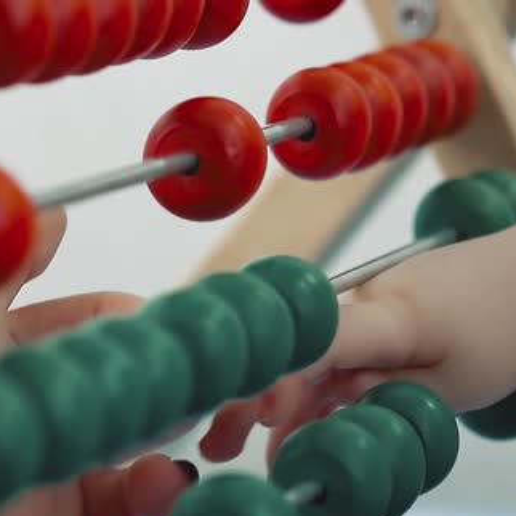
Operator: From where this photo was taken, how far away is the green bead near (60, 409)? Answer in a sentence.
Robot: The camera is separated from the green bead near (60, 409) by 39.6 centimeters.
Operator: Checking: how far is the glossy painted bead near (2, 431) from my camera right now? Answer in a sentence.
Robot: The range from the camera to the glossy painted bead near (2, 431) is 38.6 centimeters.
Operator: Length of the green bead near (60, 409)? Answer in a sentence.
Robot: Physically, the green bead near (60, 409) is about 2.5 centimeters in length.
